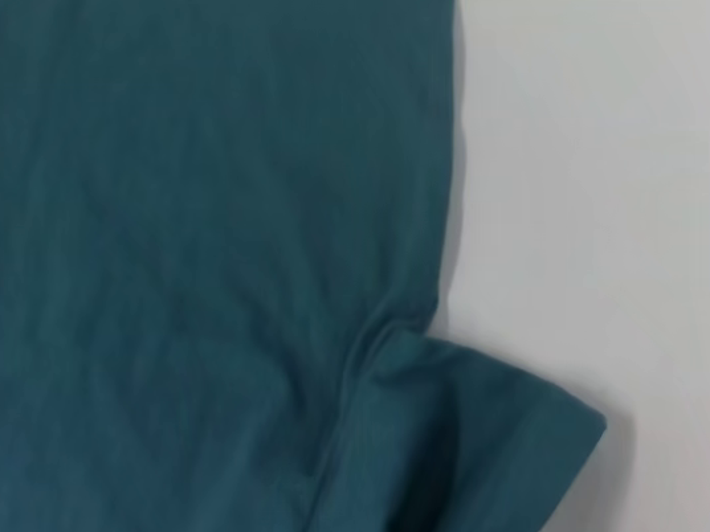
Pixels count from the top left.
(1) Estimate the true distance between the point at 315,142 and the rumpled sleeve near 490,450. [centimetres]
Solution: 13.6
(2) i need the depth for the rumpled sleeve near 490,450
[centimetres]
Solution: 25.8
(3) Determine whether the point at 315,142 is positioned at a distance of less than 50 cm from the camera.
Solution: Yes
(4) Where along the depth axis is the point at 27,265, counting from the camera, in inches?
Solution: 11.9
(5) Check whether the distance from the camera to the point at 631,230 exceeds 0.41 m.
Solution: No
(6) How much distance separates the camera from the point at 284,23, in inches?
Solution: 13.5
